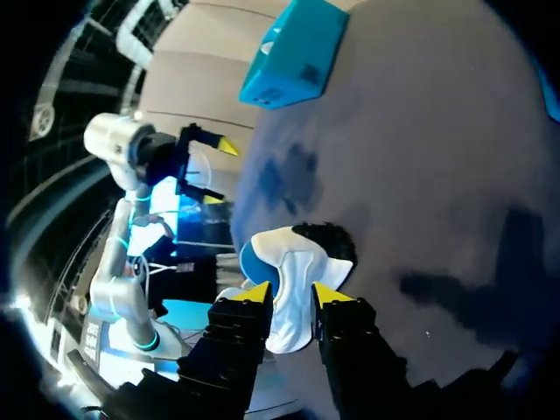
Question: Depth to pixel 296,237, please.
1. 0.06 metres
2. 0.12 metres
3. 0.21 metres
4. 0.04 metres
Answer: 3

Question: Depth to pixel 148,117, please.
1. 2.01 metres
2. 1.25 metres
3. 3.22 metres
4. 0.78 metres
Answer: 2

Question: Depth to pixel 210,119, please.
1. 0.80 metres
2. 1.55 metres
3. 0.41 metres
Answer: 2

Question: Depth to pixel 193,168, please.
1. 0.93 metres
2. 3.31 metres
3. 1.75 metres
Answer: 3

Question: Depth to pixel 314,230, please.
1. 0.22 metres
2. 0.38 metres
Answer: 1

